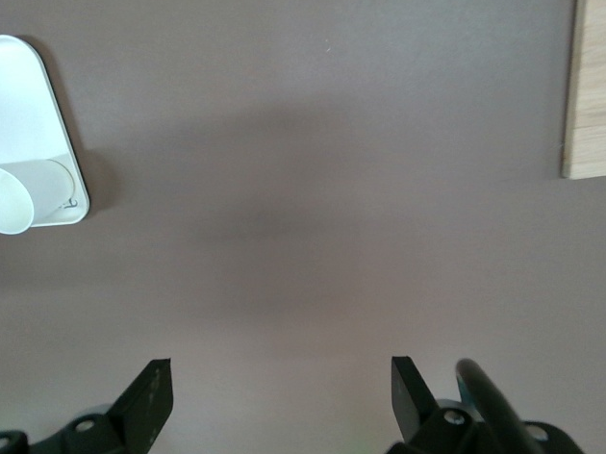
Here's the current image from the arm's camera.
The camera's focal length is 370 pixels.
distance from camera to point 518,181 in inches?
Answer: 16.3
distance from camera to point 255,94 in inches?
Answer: 16.2
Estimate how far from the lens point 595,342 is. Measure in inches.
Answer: 18.9
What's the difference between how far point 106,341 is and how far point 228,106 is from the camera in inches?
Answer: 5.8
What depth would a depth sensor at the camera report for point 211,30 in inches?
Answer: 15.4
